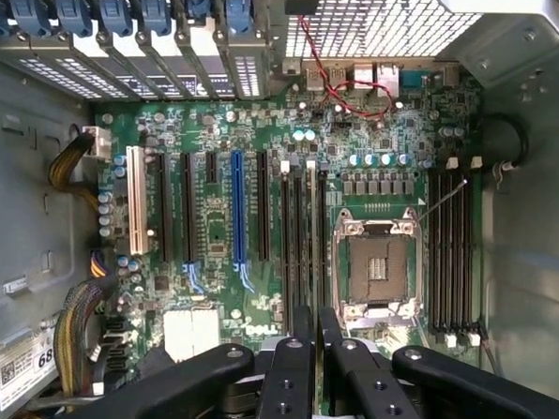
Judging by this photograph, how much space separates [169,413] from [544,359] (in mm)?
265

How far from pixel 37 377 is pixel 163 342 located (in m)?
0.095

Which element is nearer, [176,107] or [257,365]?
[257,365]

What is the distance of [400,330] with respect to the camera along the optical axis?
0.313 meters

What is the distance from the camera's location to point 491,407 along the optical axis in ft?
0.264

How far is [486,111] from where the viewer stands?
0.308 metres

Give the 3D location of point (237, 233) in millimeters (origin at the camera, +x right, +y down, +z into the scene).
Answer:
(-34, 20, 302)

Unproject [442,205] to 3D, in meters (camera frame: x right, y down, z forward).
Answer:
(0.139, -0.003, 0.312)

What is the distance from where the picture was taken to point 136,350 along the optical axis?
31.1 cm

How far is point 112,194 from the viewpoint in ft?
1.006

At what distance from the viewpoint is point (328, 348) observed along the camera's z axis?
0.376ft

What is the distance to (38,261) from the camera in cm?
24.1

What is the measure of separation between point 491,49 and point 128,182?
0.888 feet

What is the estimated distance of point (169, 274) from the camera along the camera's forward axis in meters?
0.311

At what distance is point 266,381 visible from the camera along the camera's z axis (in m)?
0.088

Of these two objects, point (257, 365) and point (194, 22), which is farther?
point (194, 22)

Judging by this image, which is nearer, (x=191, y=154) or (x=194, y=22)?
(x=194, y=22)

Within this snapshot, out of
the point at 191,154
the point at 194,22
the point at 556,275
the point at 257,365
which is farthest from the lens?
the point at 191,154

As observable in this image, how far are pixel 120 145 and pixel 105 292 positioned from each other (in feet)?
0.412

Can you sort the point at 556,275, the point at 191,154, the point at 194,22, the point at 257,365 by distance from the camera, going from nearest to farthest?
the point at 257,365 → the point at 194,22 → the point at 556,275 → the point at 191,154

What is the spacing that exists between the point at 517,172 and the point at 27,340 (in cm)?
35.6

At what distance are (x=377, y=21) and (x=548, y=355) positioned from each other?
242 mm

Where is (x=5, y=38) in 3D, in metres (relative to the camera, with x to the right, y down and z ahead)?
(-0.142, -0.088, 0.193)
